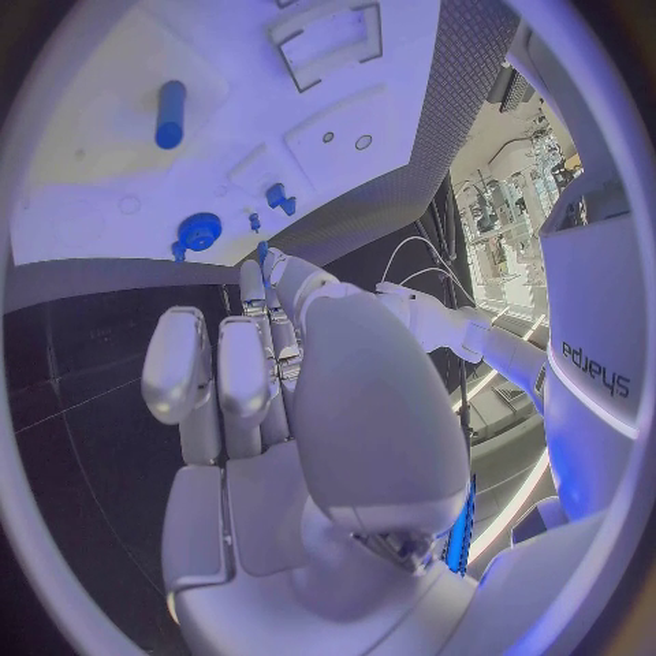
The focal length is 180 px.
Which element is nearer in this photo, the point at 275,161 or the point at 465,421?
the point at 275,161

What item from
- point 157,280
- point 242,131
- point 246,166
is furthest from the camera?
point 157,280

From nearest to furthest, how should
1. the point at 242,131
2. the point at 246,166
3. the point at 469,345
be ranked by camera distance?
1. the point at 242,131
2. the point at 246,166
3. the point at 469,345

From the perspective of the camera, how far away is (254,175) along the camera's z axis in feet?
0.581

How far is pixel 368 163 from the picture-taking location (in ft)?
0.742

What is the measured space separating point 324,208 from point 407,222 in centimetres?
40.7

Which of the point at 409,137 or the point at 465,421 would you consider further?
the point at 465,421

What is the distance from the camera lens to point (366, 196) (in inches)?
12.89

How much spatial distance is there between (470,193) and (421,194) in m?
3.266

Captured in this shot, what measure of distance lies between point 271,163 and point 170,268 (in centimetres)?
23.5

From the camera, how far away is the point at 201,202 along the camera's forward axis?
0.175 m

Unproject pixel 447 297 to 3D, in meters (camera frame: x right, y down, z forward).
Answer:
(0.487, -0.095, 0.619)

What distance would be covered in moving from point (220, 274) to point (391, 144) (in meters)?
0.400

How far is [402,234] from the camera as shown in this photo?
663 mm

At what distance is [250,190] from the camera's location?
0.197 meters

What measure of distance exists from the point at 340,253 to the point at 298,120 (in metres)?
0.562

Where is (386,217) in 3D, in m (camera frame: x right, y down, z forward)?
(0.184, -0.252, 0.478)

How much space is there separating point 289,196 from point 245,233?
97 millimetres

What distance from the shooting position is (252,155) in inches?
5.89

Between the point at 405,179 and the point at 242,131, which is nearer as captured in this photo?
the point at 242,131

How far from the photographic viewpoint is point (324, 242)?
503 mm

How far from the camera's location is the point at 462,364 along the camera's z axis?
0.534 m

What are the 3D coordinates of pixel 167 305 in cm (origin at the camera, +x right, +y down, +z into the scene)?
(-66.8, -7.7, 63.8)
